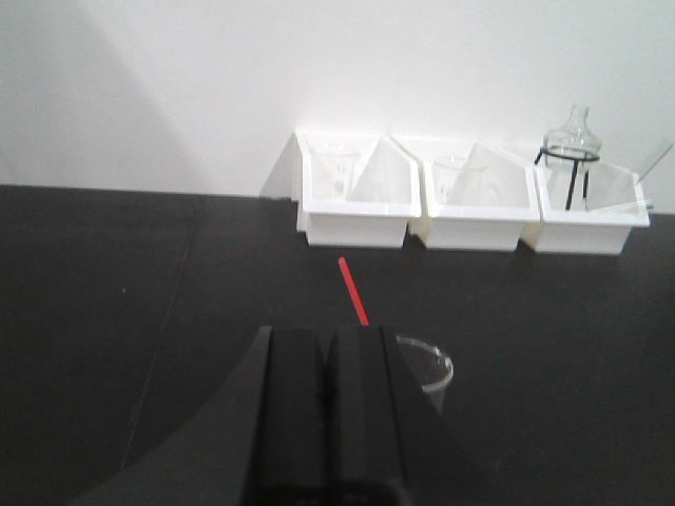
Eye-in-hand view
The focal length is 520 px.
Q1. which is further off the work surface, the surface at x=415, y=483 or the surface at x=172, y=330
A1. The surface at x=415, y=483.

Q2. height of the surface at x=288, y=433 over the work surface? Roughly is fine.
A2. About 198 mm.

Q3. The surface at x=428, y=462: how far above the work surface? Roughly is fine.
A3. About 204 mm.

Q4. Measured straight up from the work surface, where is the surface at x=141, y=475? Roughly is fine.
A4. About 205 mm.

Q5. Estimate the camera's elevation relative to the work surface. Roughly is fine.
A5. About 259 mm.

